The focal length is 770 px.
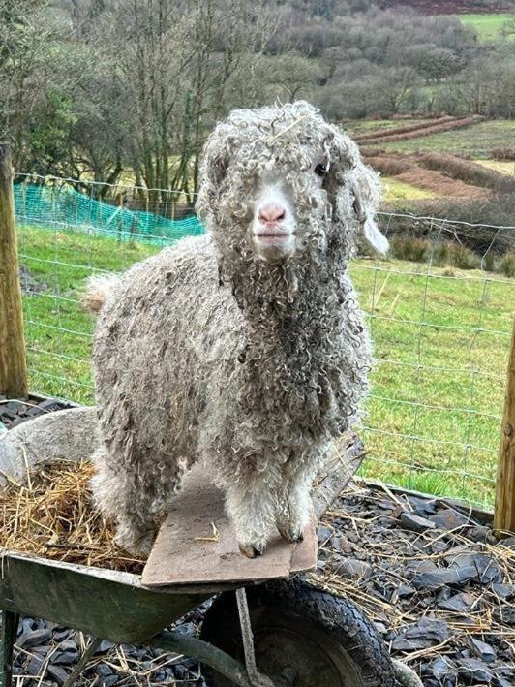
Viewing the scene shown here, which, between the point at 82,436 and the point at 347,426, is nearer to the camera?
the point at 347,426

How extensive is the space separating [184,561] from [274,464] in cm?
36

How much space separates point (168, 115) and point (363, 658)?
1579 cm

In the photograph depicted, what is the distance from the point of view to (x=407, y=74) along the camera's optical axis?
66.8ft

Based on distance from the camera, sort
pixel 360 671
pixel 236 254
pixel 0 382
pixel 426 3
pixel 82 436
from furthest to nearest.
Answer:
pixel 426 3 > pixel 0 382 > pixel 82 436 > pixel 360 671 > pixel 236 254

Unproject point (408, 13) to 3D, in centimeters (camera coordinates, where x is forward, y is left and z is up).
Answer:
(2587, -490, 1071)

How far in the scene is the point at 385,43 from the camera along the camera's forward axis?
21720 millimetres

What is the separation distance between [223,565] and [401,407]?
4.77 meters

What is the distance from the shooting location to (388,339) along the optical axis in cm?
866

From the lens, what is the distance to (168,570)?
200cm

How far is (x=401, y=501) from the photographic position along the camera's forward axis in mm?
4021

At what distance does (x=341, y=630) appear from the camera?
7.21 ft

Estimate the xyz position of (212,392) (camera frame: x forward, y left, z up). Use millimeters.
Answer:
(2162, 127, -139)

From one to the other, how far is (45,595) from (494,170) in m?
14.7

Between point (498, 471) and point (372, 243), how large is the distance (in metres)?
2.16

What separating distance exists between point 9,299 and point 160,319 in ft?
8.88

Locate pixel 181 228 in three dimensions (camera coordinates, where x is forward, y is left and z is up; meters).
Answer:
(10.92, 1.08, 1.62)

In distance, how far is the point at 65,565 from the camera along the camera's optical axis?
1.99 m

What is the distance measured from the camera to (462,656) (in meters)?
2.96

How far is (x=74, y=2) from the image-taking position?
72.2ft

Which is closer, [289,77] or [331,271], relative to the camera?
[331,271]

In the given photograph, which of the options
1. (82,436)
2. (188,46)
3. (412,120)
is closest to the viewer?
(82,436)
